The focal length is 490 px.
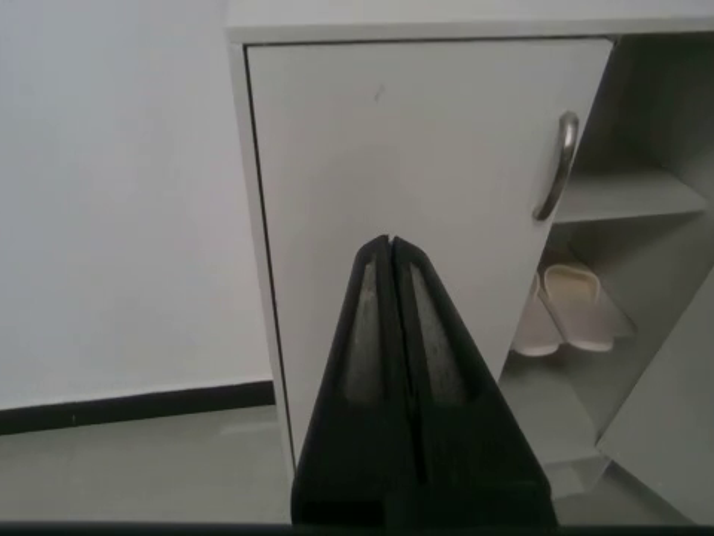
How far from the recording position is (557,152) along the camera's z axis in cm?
35.2

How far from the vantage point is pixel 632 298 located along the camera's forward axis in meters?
0.662

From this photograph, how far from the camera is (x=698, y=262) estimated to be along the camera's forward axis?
21.66 inches

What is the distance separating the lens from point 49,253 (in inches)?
25.49

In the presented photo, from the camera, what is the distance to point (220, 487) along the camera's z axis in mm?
809

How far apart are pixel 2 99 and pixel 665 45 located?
0.753 meters

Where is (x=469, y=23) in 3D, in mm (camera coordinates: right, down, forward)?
(64, -141, 280)

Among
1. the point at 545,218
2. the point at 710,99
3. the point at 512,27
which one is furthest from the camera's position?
the point at 710,99

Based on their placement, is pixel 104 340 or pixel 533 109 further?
pixel 104 340

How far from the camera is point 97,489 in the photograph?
2.628 feet

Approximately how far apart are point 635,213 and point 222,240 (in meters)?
0.513

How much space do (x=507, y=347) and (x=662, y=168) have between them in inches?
12.03

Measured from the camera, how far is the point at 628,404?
0.668 meters

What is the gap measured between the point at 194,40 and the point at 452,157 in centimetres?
34.3

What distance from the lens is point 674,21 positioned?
31.3 cm

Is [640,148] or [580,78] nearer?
[580,78]

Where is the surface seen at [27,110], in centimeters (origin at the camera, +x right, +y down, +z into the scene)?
(-36.6, -17.4, 53.1)
